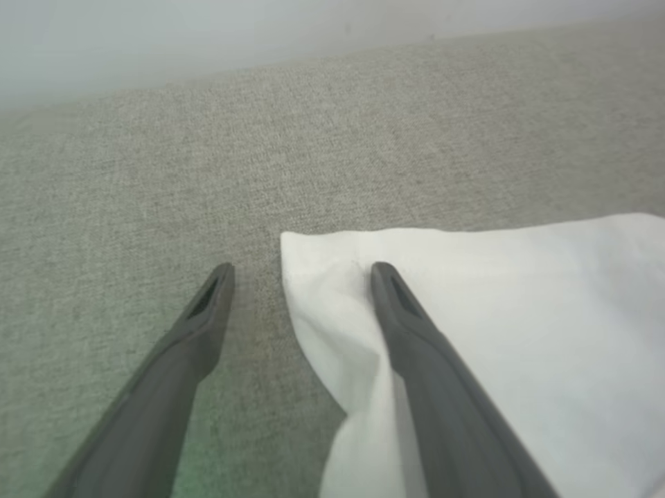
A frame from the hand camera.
Input: What's the depth to pixel x=553, y=123? I need it in millimeters.
Output: Depth: 163 millimetres.
Input: Need depth of pixel x=193, y=231 from the camera. I need it in millimeters.
Output: I'd say 110 millimetres.
Input: Is pixel x=156, y=24 at a shallower depth than pixel x=295, y=196?
Output: Nope
Input: Along the viewing direction, how far away is pixel x=548, y=393? I need it in millimeters.
Output: Pixel x=548, y=393 sits about 100 millimetres away.
Input: What depth does the camera see pixel x=355, y=125 at? I need it in millimeters.
Output: About 150 millimetres.
Input: How far back from the lens is pixel x=521, y=286? I need it in millimeters.
Output: Maybe 120 millimetres.
Input: Pixel x=355, y=125 to pixel x=553, y=123, how far? I need it in millimeters.
Output: It's about 92 millimetres.
